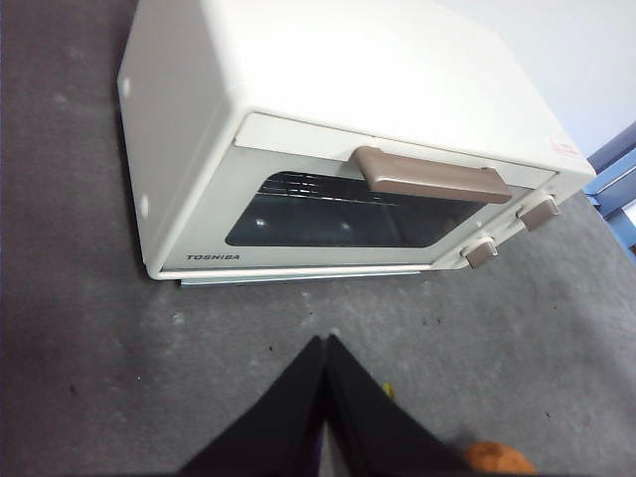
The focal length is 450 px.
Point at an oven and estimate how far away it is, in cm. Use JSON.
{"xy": [338, 119], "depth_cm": 24.0}
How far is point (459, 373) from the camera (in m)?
0.481
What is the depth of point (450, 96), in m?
0.333
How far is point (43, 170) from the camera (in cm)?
36.3
